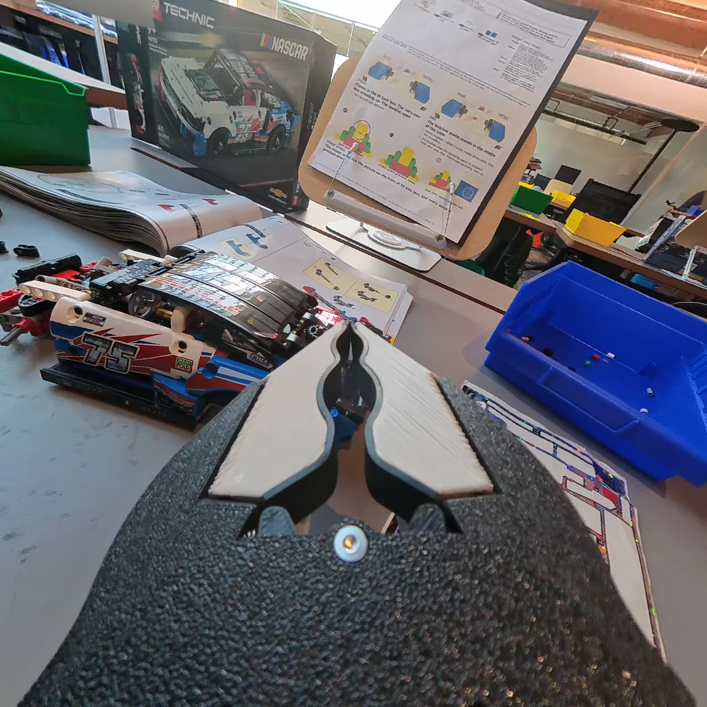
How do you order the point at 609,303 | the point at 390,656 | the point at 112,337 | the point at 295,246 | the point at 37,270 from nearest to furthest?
1. the point at 390,656
2. the point at 112,337
3. the point at 37,270
4. the point at 295,246
5. the point at 609,303

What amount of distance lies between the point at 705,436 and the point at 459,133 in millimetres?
491

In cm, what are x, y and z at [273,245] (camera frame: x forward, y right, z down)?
(38.3, -10.3, -14.0)

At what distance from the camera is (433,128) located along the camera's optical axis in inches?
18.50

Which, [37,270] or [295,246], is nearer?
[37,270]

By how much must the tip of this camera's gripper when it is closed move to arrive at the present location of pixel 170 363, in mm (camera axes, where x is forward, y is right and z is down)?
(25, -109, 20)

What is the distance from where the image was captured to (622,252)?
5.092 feet

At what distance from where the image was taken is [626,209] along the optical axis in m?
2.653

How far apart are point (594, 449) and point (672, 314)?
0.975ft

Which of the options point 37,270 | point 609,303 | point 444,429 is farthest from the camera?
point 609,303

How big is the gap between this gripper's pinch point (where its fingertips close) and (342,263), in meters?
0.327

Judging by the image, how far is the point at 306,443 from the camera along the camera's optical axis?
75mm

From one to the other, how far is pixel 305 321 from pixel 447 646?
0.196m

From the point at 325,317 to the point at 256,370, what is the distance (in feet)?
0.286

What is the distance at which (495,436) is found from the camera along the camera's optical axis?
7.7 centimetres

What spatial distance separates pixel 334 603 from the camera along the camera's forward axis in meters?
0.045

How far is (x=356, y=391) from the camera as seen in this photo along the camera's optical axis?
0.184 meters

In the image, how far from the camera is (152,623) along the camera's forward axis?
4.2 centimetres

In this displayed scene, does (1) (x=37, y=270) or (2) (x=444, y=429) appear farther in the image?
(1) (x=37, y=270)

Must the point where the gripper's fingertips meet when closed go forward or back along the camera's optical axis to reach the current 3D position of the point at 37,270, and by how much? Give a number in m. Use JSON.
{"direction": "forward", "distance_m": 0.058}

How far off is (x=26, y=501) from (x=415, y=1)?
78.0cm

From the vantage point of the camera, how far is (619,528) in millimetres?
221

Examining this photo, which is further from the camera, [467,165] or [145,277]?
[467,165]

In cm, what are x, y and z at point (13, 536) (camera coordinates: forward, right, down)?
(12.8, -14.6, 7.9)

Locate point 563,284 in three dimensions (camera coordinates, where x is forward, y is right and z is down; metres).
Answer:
(0.487, 0.345, -0.113)

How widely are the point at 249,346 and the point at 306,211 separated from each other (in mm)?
556

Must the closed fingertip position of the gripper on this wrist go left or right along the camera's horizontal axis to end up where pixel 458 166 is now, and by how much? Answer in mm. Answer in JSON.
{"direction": "right", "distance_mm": 167}
